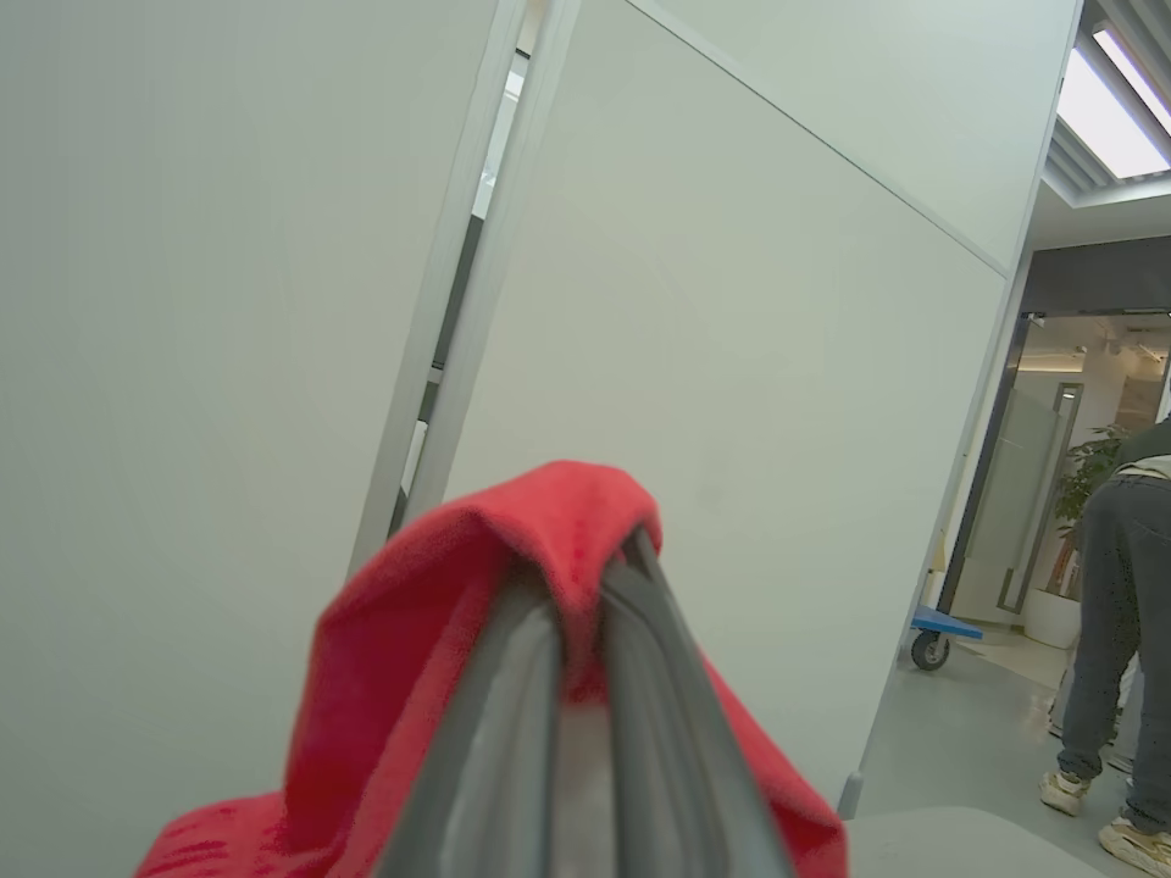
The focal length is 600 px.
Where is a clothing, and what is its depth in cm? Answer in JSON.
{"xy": [1154, 607], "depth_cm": 149.9}
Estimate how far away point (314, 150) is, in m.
0.563
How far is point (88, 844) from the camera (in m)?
0.576
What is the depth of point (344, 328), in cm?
61.1
